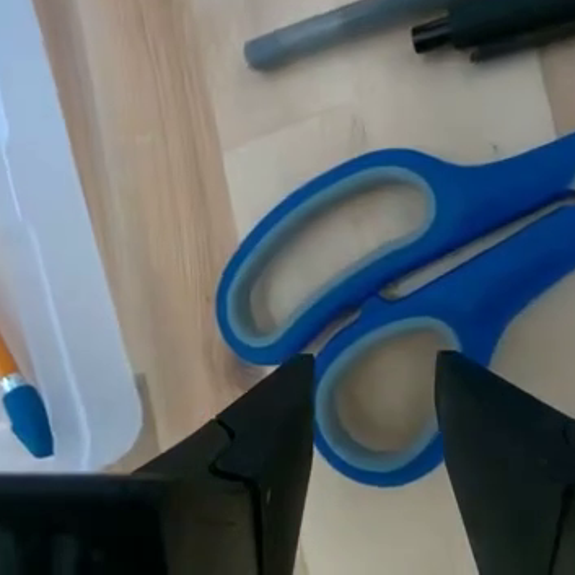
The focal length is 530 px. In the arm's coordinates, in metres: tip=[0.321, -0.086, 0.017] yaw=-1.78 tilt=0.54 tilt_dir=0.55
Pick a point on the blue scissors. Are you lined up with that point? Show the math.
Blue scissors: at (456, 290)
Where the gripper would land: (410, 366)
Error right in the image ≈ 0.014 m
Error up in the image ≈ 0.019 m
Image right, in the arm's axes = (cos(yaw), sin(yaw)) = (cos(-1.78), sin(-1.78)) = (-0.208, -0.978)
Image up, in the arm's axes = (-sin(yaw), cos(yaw)) = (0.978, -0.208)
Move = error right × image right + error up × image up = 0.014 × (-0.208, -0.978) + 0.019 × (0.978, -0.208) = (0.016, -0.018) m
Target = tip + move = (0.321, -0.086) + (0.016, -0.018) = (0.337, -0.104) m
Length of the move = √(0.016² + (-0.018)²) = 0.024 m
Lined up (within 0.02 m)? 0.024 ≥ 0.02, so no
